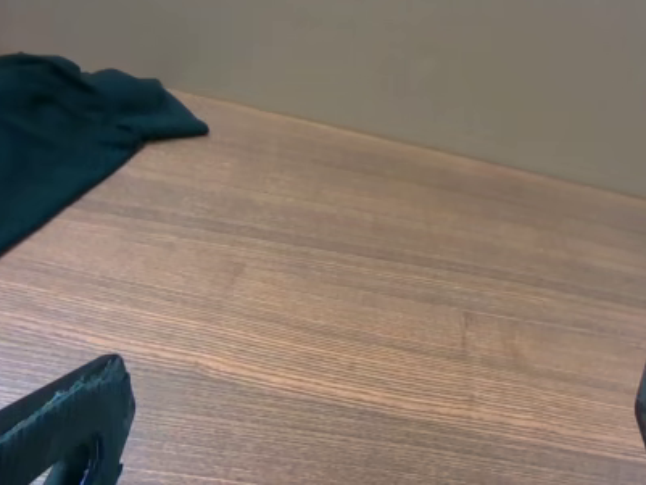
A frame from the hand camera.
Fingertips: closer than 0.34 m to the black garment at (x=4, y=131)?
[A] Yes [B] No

B

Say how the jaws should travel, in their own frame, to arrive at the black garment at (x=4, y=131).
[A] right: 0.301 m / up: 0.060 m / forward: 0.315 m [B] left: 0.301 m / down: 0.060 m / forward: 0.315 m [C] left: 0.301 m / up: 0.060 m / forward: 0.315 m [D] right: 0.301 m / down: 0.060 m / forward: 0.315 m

B

